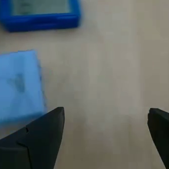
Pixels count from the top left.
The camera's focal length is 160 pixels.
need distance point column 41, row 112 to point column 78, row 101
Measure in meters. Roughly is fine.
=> About 0.03 meters apart.
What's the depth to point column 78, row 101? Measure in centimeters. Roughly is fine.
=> About 12 centimeters from the camera.
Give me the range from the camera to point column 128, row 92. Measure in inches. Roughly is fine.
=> It's roughly 5 inches from the lens.
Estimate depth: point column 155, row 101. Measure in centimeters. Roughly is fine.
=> I'd estimate 13 centimeters.
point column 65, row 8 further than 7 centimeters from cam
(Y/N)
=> Y
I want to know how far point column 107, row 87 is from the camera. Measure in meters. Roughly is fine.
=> 0.13 meters.
